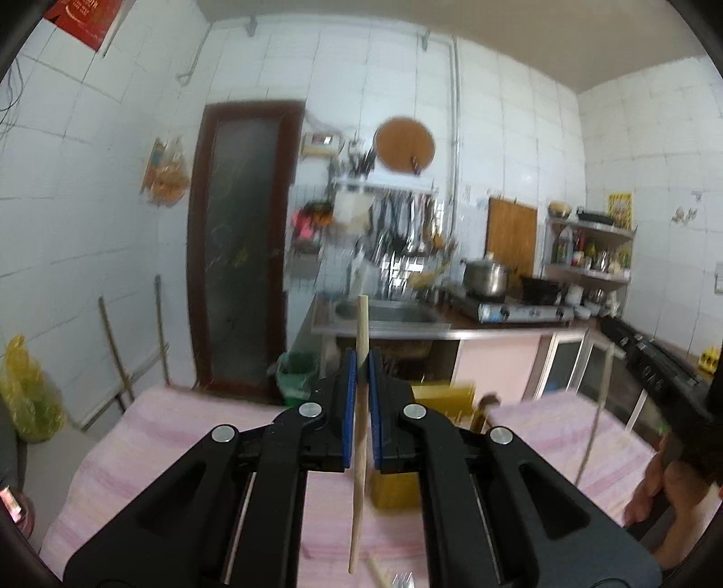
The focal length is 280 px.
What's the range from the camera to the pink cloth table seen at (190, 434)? 36.1 cm.
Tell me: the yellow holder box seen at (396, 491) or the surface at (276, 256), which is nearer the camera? The yellow holder box seen at (396, 491).
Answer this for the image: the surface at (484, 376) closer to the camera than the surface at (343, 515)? No.
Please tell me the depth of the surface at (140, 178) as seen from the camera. 110.4 cm.
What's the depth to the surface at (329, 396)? 9.4 cm.
